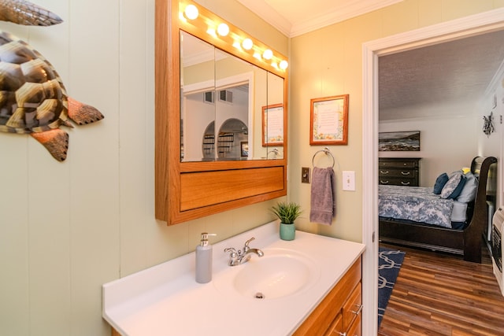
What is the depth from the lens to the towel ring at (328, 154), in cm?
169.4
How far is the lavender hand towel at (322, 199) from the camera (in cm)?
164.8
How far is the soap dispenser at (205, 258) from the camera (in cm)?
108.7
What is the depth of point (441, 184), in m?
4.15
